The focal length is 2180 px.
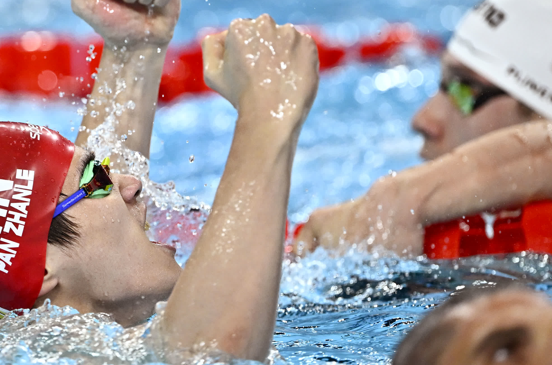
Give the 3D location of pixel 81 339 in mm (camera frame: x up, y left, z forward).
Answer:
(-254, 315, 3528)

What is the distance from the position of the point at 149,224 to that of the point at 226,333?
5.57ft

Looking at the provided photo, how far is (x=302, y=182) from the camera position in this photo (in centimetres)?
738

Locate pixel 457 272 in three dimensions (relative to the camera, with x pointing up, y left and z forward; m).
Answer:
(-0.20, -0.39, 4.75)

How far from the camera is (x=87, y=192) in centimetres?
362

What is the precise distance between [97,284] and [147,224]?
434 mm

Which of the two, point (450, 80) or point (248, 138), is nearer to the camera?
point (248, 138)

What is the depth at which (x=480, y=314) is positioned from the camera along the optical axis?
2299 mm

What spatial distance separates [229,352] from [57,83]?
273 inches

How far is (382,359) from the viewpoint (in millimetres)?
3778

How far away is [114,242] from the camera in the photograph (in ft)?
11.7

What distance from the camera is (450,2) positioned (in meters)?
12.9

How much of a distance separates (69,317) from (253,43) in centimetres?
60

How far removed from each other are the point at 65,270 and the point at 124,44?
96 cm

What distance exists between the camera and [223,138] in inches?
338

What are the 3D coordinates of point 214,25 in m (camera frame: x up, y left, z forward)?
(0.86, 0.33, 11.86)

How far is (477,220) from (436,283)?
1.14ft

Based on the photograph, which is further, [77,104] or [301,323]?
[77,104]

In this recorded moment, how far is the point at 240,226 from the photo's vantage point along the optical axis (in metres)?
3.15

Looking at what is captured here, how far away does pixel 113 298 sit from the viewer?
3617 millimetres

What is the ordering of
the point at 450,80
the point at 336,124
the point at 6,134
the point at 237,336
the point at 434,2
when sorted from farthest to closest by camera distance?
the point at 434,2
the point at 336,124
the point at 450,80
the point at 6,134
the point at 237,336

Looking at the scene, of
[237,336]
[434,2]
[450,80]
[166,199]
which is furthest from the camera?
[434,2]
